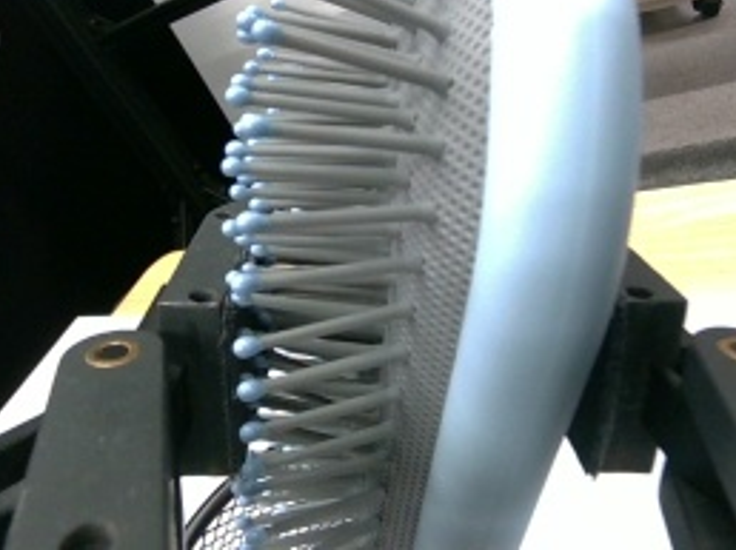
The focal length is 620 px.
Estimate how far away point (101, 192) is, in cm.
143.1
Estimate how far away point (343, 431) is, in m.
0.08
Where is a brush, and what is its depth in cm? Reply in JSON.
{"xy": [432, 155], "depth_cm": 7.7}
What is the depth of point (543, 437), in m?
0.07
